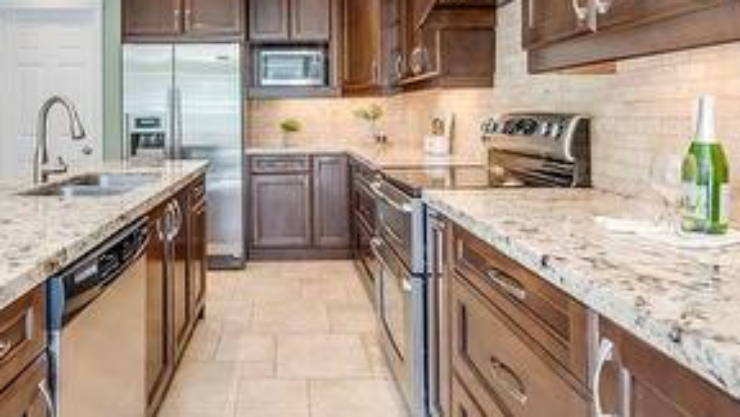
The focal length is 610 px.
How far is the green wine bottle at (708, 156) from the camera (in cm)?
133.4
